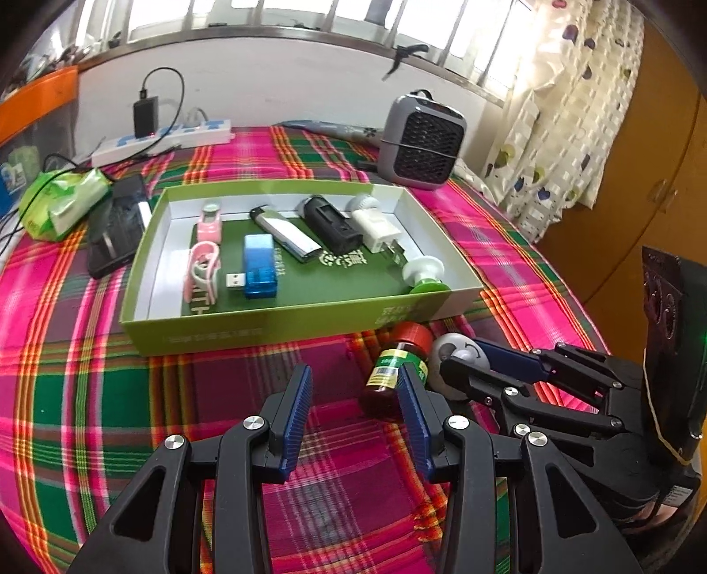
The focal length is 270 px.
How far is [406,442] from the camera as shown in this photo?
0.454ft

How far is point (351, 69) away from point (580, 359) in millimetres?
593

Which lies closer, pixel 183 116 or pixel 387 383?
pixel 387 383

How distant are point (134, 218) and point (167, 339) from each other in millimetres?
156

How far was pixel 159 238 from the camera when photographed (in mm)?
172

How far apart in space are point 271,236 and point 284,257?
2.0cm

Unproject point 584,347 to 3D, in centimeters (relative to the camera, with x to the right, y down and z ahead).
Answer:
(28.3, 5.8, 23.9)

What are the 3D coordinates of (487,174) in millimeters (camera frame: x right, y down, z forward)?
(340, -318, 573)

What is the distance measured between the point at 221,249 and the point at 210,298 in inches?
2.36

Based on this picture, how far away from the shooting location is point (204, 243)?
17.1 centimetres

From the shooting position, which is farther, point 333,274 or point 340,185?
point 340,185

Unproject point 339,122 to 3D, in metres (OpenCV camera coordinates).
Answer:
(-0.029, -0.379, 0.491)

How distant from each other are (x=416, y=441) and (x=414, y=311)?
0.108 m

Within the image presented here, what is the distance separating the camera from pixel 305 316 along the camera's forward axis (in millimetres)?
145

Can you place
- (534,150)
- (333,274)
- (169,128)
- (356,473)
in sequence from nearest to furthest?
(356,473), (333,274), (169,128), (534,150)

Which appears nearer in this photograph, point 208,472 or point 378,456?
point 208,472

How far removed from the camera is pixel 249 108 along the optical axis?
0.408 meters

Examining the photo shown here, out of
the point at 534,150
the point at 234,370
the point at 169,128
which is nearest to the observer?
the point at 234,370

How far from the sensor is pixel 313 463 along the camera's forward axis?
4.73 inches

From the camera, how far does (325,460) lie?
123mm

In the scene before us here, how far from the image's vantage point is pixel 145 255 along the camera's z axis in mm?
142

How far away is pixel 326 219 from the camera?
0.220 metres
